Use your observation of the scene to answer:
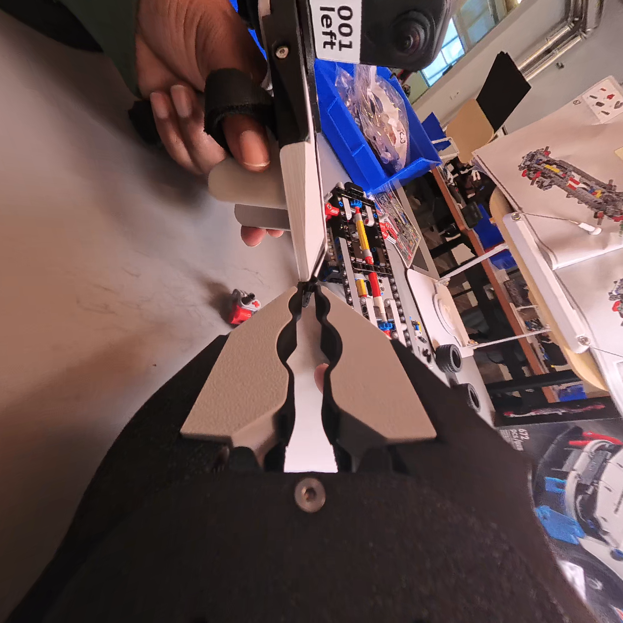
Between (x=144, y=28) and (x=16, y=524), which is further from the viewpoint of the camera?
(x=144, y=28)

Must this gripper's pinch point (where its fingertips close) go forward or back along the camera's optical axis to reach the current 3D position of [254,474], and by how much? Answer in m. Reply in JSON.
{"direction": "back", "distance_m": 0.100}

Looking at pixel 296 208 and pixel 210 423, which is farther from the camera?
pixel 296 208

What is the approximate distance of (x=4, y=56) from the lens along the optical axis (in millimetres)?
140

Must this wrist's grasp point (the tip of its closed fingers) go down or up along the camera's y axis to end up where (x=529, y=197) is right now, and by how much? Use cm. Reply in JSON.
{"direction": "up", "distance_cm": 15.4}

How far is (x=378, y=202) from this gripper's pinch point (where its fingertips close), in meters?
0.416

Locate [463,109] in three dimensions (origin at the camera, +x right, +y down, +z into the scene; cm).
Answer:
(101.3, -134.6, 174.2)

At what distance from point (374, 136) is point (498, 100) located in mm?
1773

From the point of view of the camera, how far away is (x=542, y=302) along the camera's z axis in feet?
1.219

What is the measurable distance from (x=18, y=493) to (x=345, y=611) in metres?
0.122

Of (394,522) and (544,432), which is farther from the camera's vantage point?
(544,432)

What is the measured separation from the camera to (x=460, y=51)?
4481 mm

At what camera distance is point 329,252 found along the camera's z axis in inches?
10.14

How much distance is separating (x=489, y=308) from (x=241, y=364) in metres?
1.805

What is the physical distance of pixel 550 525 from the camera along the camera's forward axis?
37.7cm

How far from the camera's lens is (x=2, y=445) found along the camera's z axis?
0.305 feet

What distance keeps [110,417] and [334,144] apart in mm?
459

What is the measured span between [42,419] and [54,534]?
0.134 feet

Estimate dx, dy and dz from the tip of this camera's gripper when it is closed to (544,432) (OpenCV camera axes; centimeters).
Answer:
(37.5, 20.9, 26.8)

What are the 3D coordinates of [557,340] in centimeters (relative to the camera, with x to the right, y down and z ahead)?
(34.1, 4.0, 36.2)

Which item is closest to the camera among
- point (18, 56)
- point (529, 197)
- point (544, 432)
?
point (18, 56)

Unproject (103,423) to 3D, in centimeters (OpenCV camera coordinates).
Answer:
(-9.0, 4.9, 11.4)

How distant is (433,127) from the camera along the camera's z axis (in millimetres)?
2052

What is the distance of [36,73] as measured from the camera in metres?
0.148

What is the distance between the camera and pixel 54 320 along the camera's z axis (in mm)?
115

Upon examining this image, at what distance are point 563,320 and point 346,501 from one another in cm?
44.4

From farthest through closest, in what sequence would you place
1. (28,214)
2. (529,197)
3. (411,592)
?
(529,197) → (28,214) → (411,592)
